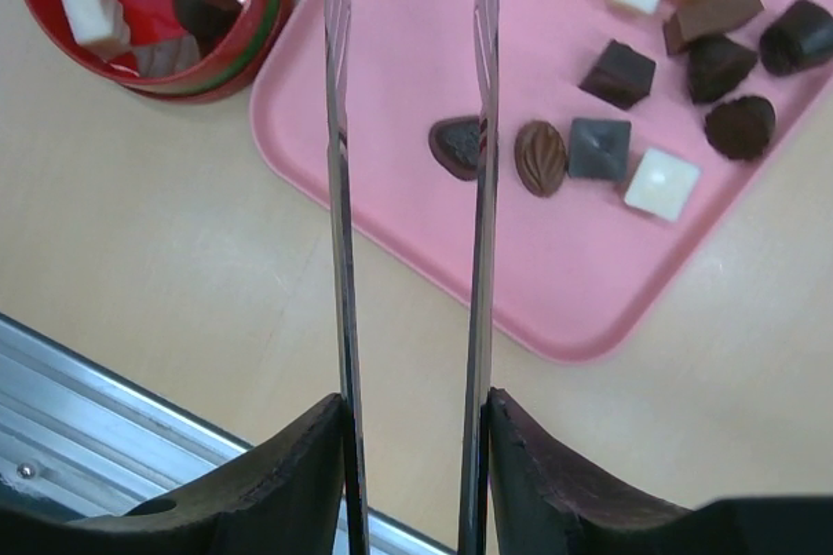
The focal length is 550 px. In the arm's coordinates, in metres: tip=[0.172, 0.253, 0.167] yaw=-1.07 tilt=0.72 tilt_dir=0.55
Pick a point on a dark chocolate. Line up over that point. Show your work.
Dark chocolate: pixel (741, 124)
Where the gripper would land: (439, 330)
Offset right in the image ≈ 0.136 m
Offset up in the image ≈ 0.095 m
Image right, in the arm's axes = (cos(yaw), sin(yaw)) = (cos(-1.07), sin(-1.07)) = (0.480, -0.877)
Image up, in the arm's axes = (-sin(yaw), cos(yaw)) = (0.877, 0.480)
Move = offset right × image right + offset up × image up = 0.136 × (0.480, -0.877) + 0.095 × (0.877, 0.480) = (0.149, -0.074) m
Goal = tip + move = (0.172, 0.253) + (0.149, -0.074) = (0.321, 0.179) m
Length of the move = √(0.149² + (-0.074)²) = 0.166 m
Lined up before the move (within 0.02 m)? 0.166 ≥ 0.02, so no
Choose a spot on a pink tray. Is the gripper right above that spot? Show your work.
Pink tray: pixel (585, 262)
Where the gripper would land: (439, 330)
Offset right in the image ≈ 0.075 m
Offset up in the image ≈ 0.034 m
Image right, in the arm's axes = (cos(yaw), sin(yaw)) = (cos(-1.07), sin(-1.07)) = (0.480, -0.877)
Image up, in the arm's axes = (-sin(yaw), cos(yaw)) = (0.877, 0.480)
Move = offset right × image right + offset up × image up = 0.075 × (0.480, -0.877) + 0.034 × (0.877, 0.480) = (0.066, -0.049) m
Goal = tip + move = (0.172, 0.253) + (0.066, -0.049) = (0.238, 0.204) m
Length of the move = √(0.066² + (-0.049)²) = 0.082 m
Lined up (within 0.02 m)? 0.082 ≥ 0.02, so no
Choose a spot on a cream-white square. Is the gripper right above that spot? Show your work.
Cream-white square: pixel (664, 179)
Where the gripper would land: (439, 330)
Offset right in the image ≈ 0.105 m
Offset up in the image ≈ 0.071 m
Image right, in the arm's axes = (cos(yaw), sin(yaw)) = (cos(-1.07), sin(-1.07)) = (0.480, -0.877)
Image up, in the arm's axes = (-sin(yaw), cos(yaw)) = (0.877, 0.480)
Move = offset right × image right + offset up × image up = 0.105 × (0.480, -0.877) + 0.071 × (0.877, 0.480) = (0.113, -0.058) m
Goal = tip + move = (0.172, 0.253) + (0.113, -0.058) = (0.285, 0.195) m
Length of the move = √(0.113² + (-0.058)²) = 0.127 m
Lined up (within 0.02 m)? 0.127 ≥ 0.02, so no
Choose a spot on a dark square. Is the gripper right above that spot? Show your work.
Dark square: pixel (618, 79)
Where the gripper would land: (439, 330)
Offset right in the image ≈ 0.080 m
Offset up in the image ≈ 0.113 m
Image right, in the arm's axes = (cos(yaw), sin(yaw)) = (cos(-1.07), sin(-1.07)) = (0.480, -0.877)
Image up, in the arm's axes = (-sin(yaw), cos(yaw)) = (0.877, 0.480)
Move = offset right × image right + offset up × image up = 0.080 × (0.480, -0.877) + 0.113 × (0.877, 0.480) = (0.138, -0.016) m
Goal = tip + move = (0.172, 0.253) + (0.138, -0.016) = (0.310, 0.237) m
Length of the move = √(0.138² + (-0.016)²) = 0.139 m
Lined up (within 0.02 m)? 0.139 ≥ 0.02, so no
